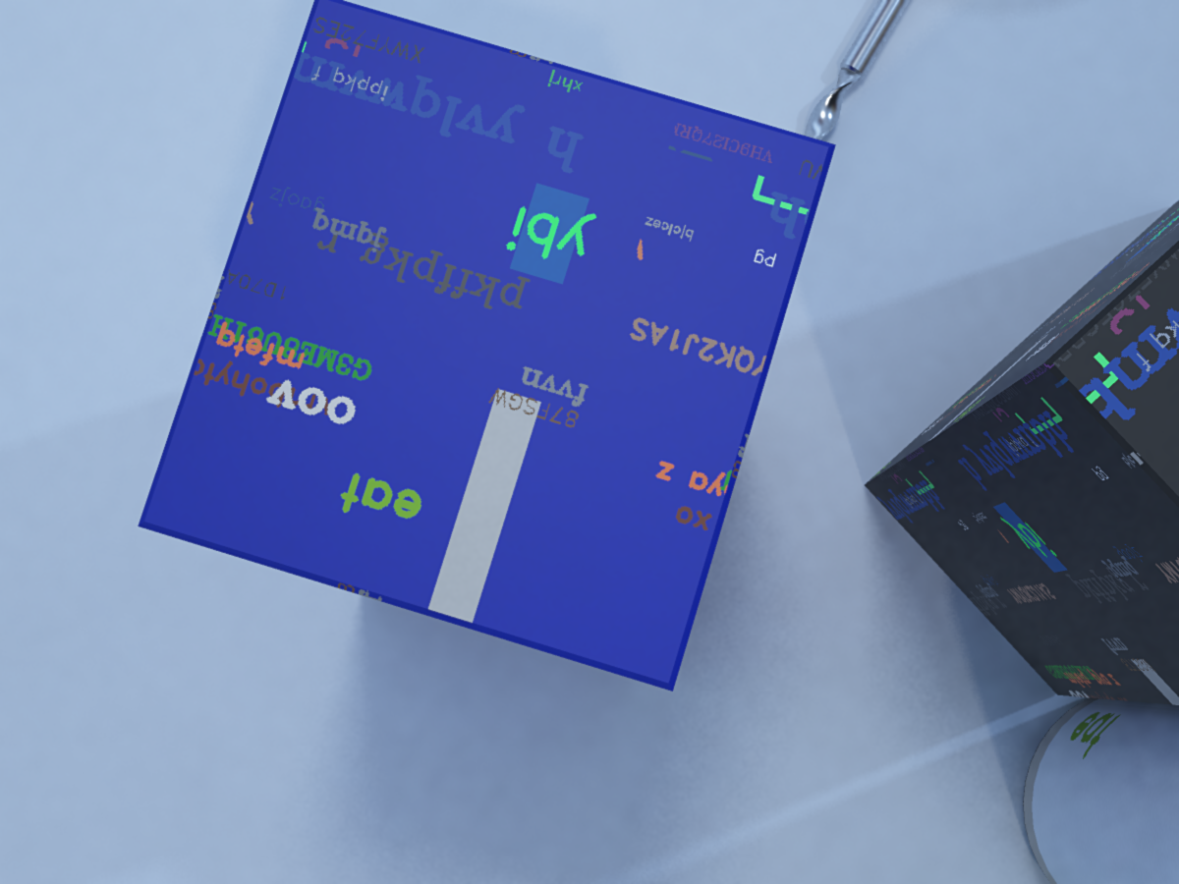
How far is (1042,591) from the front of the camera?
1.116 ft

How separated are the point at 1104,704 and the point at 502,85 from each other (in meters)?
0.223

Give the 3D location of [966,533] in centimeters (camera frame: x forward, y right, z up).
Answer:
(35.8, 7.5, -1.8)

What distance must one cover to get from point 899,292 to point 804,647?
8.5 cm

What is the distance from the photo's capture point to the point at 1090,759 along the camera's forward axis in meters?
0.355

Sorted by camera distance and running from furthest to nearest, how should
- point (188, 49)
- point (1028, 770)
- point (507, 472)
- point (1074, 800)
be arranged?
point (188, 49)
point (1028, 770)
point (1074, 800)
point (507, 472)

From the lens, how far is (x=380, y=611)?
16.08 inches

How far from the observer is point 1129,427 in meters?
0.239

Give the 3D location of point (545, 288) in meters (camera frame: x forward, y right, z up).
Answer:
(0.216, -0.005, 0.018)

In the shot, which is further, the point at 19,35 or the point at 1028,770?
the point at 19,35

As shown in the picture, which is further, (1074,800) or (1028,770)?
(1028,770)

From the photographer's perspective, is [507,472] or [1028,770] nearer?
[507,472]

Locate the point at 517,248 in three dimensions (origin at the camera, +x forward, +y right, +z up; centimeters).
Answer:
(21.7, -0.9, 2.3)

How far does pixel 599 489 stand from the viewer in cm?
21.3

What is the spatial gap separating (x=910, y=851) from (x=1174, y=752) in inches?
4.05

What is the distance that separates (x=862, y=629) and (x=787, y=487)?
0.118ft

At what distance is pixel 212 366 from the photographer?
216mm

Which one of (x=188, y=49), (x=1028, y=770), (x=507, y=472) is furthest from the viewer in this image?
(x=188, y=49)

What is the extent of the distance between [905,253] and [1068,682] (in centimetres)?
10.5

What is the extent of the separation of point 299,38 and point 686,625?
25.6cm

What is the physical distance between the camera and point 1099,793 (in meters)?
0.339

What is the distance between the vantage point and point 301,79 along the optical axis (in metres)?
0.220

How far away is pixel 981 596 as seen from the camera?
1.289 feet
